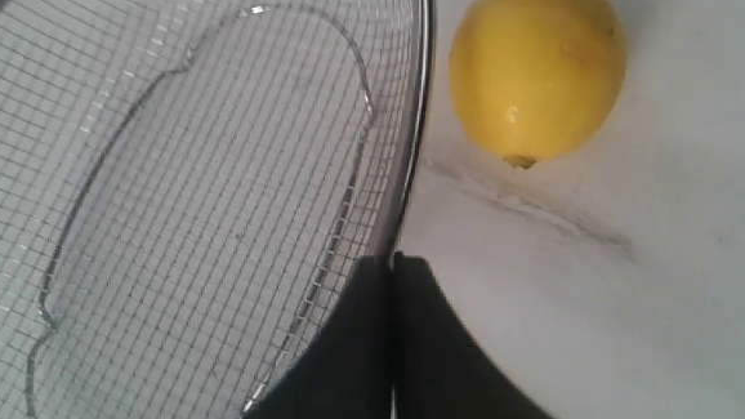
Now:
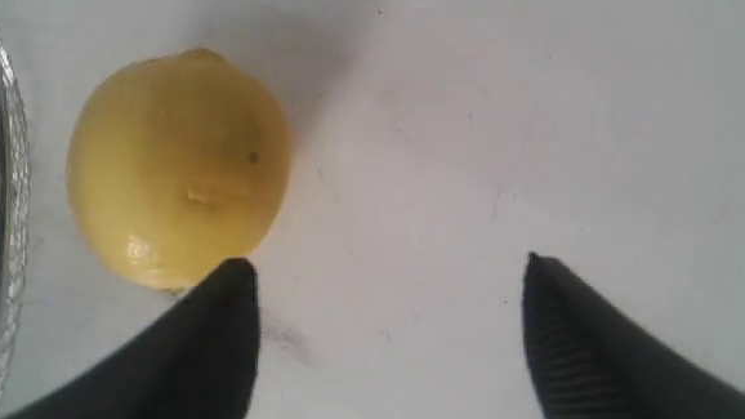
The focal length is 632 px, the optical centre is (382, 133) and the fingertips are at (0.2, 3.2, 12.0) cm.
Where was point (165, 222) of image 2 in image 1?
[544, 74]
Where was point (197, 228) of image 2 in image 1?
[568, 76]
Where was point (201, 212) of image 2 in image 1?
[572, 62]
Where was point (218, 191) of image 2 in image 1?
[585, 50]
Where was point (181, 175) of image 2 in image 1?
[559, 36]
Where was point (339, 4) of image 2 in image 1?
out of view
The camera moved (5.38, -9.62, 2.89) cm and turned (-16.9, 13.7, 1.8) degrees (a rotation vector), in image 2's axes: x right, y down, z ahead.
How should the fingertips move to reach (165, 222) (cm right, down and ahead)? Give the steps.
In image 1: (544, 74)
Lens distortion: small
Corrected for the turn = (544, 74) rotated by (16.9, -13.7, -1.8) degrees = (390, -124)
Disparity in y = -124 - 222 = -346 px
Pixels from centre = -124 - 133 = -257 px
Depth = (focal length * move down - pixels from centre * move ahead) / disparity = (632 * (-9.62) - (-257) * 2.89) / (-346) = (-6079.84 - (-742.73)) / (-346) = -5337.11 / (-346) = 15.4 cm
Right of the camera = (x - centre x) * depth / focal length = (165 - 382) * 15.4 / 632 = -5.3 cm
Down from the camera = (y - centre y) * depth / focal length = (222 - 133) * 15.4 / 632 = 2.2 cm
Offset = (right, down, depth) - fingertips = (-5.3, 2.2, 15.4) - (0.2, 3.2, 12.0) = (-5.5, -1.0, 3.4) cm
If I closed now, would that point be between the fingertips? no
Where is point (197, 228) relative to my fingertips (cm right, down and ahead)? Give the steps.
In image 1: (568, 76)
Lens distortion: small
Corrected for the turn = (568, 76) rotated by (16.9, -13.7, -1.8) degrees = (413, -121)
Disparity in y = -121 - 228 = -349 px
Pixels from centre = -121 - 133 = -254 px
Depth = (focal length * move down - pixels from centre * move ahead) / disparity = (632 * (-9.62) - (-254) * 2.89) / (-349) = (-6079.84 - (-734.06)) / (-349) = -5345.78 / (-349) = 15.3 cm
Right of the camera = (x - centre x) * depth / focal length = (197 - 382) * 15.3 / 632 = -4.5 cm
Down from the camera = (y - centre y) * depth / focal length = (228 - 133) * 15.3 / 632 = 2.3 cm
Offset = (right, down, depth) - fingertips = (-4.5, 2.3, 15.3) - (0.2, 3.2, 12.0) = (-4.7, -0.9, 3.3) cm
If I closed now, would that point be between the fingertips? no
